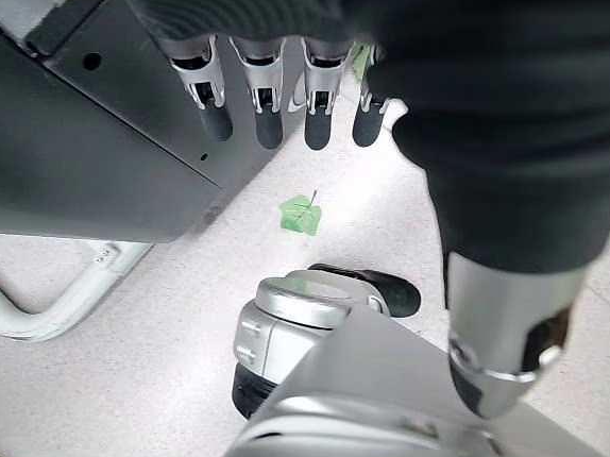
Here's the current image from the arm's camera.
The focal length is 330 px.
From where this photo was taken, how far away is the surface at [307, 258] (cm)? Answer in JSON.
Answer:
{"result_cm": 59.4}
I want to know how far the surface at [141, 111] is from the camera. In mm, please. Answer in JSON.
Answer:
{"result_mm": 280}
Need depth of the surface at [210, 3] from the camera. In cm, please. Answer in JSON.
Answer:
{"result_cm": 7.3}
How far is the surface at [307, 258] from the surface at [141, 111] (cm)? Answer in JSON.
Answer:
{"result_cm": 37.4}
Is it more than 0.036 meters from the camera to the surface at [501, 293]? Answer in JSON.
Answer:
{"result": true}
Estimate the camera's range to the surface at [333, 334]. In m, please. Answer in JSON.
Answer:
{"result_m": 0.182}
